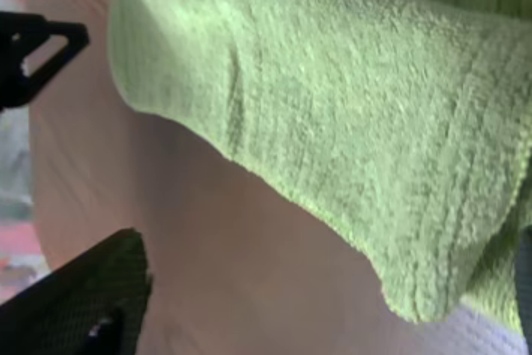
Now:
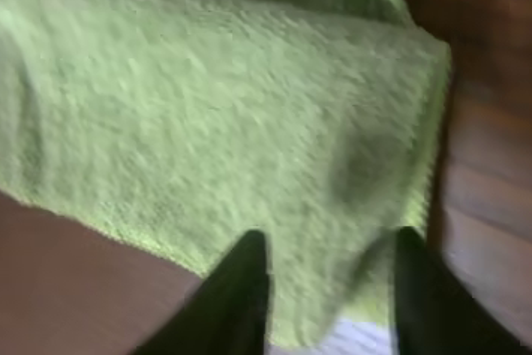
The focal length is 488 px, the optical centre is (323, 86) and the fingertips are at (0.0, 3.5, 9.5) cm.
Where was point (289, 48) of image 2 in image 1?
[428, 42]
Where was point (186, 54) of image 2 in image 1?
[347, 44]
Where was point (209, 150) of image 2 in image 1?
[362, 131]
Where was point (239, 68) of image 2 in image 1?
[387, 58]
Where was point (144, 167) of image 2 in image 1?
[313, 140]
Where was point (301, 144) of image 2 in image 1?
[429, 131]
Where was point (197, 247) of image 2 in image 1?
[346, 216]
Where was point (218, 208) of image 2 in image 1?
[365, 184]
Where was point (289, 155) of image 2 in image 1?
[420, 141]
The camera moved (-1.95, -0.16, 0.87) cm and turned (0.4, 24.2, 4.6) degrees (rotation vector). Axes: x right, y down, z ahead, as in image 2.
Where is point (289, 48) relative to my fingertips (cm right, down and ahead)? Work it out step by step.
In image 1: (428, 42)
Lens distortion: small
With the camera's turn undone = (428, 42) rotated by (-0.4, -24.2, -4.6) degrees = (215, 46)
Disparity in x = 215 - 289 = -74 px
Pixels from centre = 215 - 323 = -108 px
Depth = (focal length * move right - pixels from centre * move ahead) / disparity = (488 * (-1.95) - (-108) * 0.87) / (-74) = (-951.6 - (-93.96)) / (-74) = -857.64 / (-74) = 11.6 cm
Right of the camera = (x - centre x) * depth / focal length = (289 - 323) * 11.6 / 488 = -0.8 cm
Down from the camera = (y - centre y) * depth / focal length = (48 - 86) * 11.6 / 488 = -0.9 cm
From the fingertips = (right, down, depth) - fingertips = (-0.8, -0.9, 11.6) - (0.0, 3.5, 9.5) = (-0.8, -4.4, 2.1) cm
If I closed now, would that point be between the fingertips? no
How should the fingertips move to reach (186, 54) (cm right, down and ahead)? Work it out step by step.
In image 1: (347, 44)
Lens distortion: small
With the camera's turn undone = (347, 44) rotated by (-0.4, -24.2, -4.6) degrees = (128, 51)
Disparity in x = 128 - 186 = -58 px
Pixels from centre = 128 - 323 = -195 px
Depth = (focal length * move right - pixels from centre * move ahead) / disparity = (488 * (-1.95) - (-195) * 0.87) / (-58) = (-951.6 - (-169.65)) / (-58) = -781.95 / (-58) = 13.5 cm
Right of the camera = (x - centre x) * depth / focal length = (186 - 323) * 13.5 / 488 = -3.8 cm
Down from the camera = (y - centre y) * depth / focal length = (54 - 86) * 13.5 / 488 = -0.9 cm
From the fingertips = (right, down, depth) - fingertips = (-3.8, -0.9, 13.5) - (0.0, 3.5, 9.5) = (-3.8, -4.4, 4.0) cm
If I closed now, would that point be between the fingertips? no
